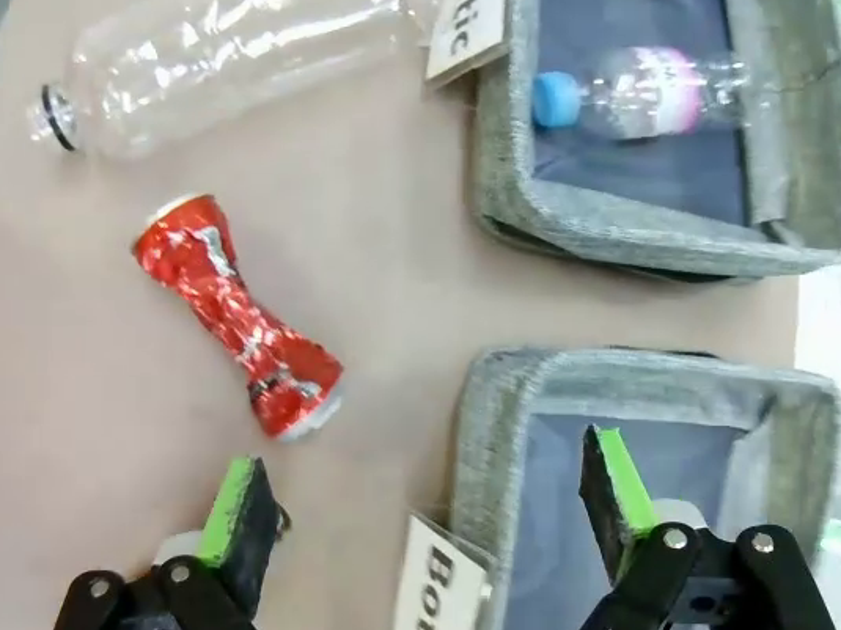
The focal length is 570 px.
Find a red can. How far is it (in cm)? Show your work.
Location: (239, 318)
Opposite edges: (162, 209), (321, 423)
Apparent size = √((321 - 162)² + (423 - 209)²) = 267 px
Actual size ≈ 12.8 cm
Depth = focal length × actual size / apparent size = 570 × 12.8 / 267 = 27.3 cm
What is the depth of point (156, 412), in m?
0.294
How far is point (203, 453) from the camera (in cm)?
29.6
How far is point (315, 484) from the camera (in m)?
0.304
